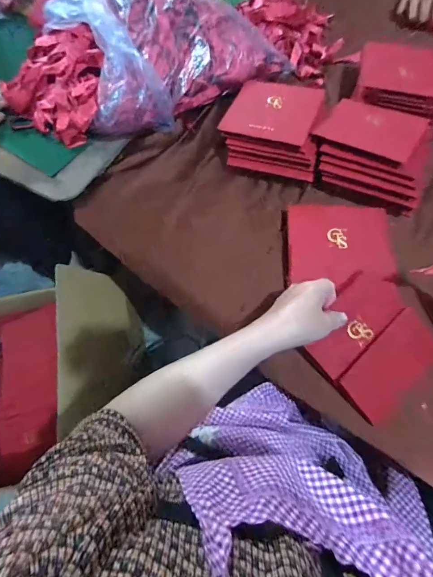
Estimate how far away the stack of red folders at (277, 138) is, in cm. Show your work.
Opposite edges: (219, 130), (314, 142)
Actual size ≈ 16.6 cm
Apparent size = sqrt((314 - 219)^2 + (142 - 130)^2) = 96 px
Focal length ≈ 340 px
Depth = focal length * actual size / apparent size = 340 * 16.6 / 96 = 58.8 cm
